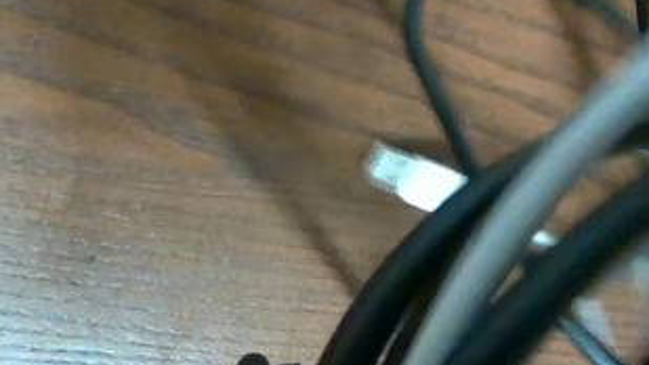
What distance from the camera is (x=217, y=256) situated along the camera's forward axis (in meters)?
0.195

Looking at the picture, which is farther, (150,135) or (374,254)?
(374,254)

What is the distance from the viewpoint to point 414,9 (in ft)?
0.692

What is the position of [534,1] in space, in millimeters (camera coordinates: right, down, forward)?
(69, -60, 225)

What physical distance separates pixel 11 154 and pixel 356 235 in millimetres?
100

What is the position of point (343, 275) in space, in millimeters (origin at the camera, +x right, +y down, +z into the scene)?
(5, 28, 208)

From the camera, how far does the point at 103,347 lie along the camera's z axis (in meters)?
0.186

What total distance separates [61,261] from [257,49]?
0.261 ft

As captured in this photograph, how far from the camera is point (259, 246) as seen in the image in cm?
19.9

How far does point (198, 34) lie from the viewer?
18.9cm

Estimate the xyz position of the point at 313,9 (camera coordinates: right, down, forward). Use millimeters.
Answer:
(-3, -51, 200)

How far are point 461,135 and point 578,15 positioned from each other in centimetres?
6.1

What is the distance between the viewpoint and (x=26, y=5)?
0.174 metres

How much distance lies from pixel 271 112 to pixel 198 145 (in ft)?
0.077

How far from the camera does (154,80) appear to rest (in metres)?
0.186

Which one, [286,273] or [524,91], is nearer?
[286,273]

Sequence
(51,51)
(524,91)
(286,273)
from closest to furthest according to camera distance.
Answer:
(51,51) → (286,273) → (524,91)

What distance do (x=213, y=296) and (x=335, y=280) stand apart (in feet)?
0.121

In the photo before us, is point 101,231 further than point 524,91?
No

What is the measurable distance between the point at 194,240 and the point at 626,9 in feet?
0.550

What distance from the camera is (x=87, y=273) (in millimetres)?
184

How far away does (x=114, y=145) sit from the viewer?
18.4 centimetres

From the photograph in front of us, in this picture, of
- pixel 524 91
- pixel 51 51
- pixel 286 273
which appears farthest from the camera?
pixel 524 91
